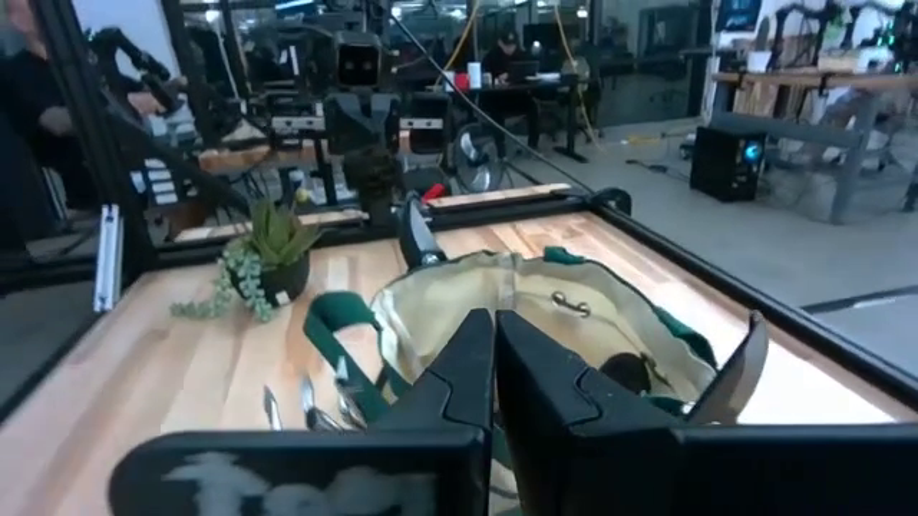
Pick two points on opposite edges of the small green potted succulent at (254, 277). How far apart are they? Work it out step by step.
Actual size ≈ 9.4 cm
Endpoints: (223, 252), (286, 303)
Size in the image = √((286 − 223)² + (303 − 252)²) = 81 px
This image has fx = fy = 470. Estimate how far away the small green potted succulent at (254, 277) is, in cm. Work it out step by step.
Depth = focal length × actual size ÷ size in the image = 470 × 9.4 ÷ 81 = 54.5 cm
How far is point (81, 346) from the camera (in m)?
0.519
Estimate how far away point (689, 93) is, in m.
4.818
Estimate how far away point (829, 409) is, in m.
0.367
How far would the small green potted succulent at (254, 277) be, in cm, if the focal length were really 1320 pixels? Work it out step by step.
Depth = focal length × actual size ÷ size in the image = 1320 × 9.4 ÷ 81 = 153.2 cm
